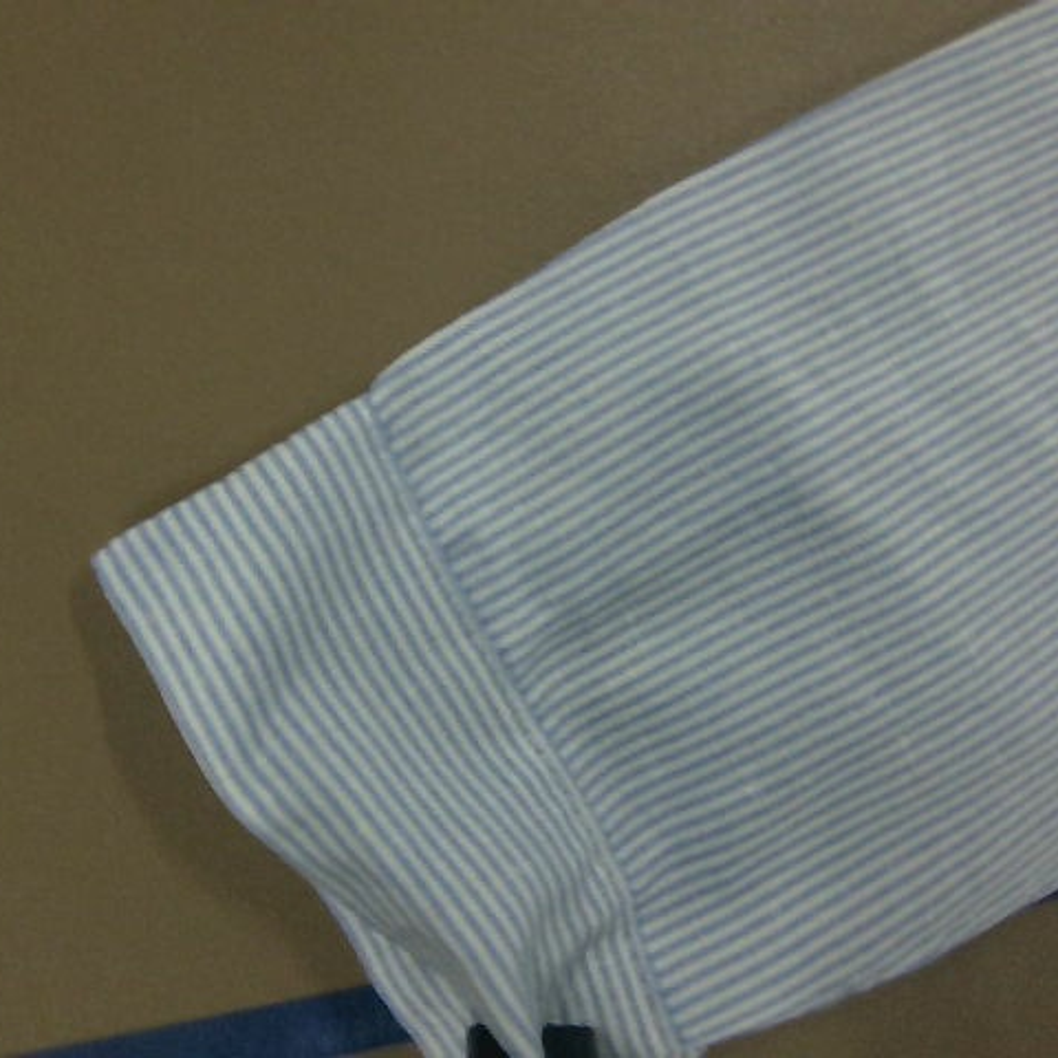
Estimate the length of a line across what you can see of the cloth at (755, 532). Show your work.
Physical span ≈ 12.3 cm
Opposite edges: (601, 232), (965, 939)
Span in the image = sqrt((965 - 601)^2 + (939 - 232)^2) = 795 px
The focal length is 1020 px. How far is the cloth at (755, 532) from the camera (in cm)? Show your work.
Distance = focal length * physical span / span in the image = 1020 * 12.3 / 795 = 15.8 cm
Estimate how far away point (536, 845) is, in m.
0.148
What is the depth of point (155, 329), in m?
0.144
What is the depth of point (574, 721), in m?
0.152
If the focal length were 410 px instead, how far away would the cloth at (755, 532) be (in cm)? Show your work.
Distance = focal length * physical span / span in the image = 410 * 12.3 / 795 = 6.3 cm
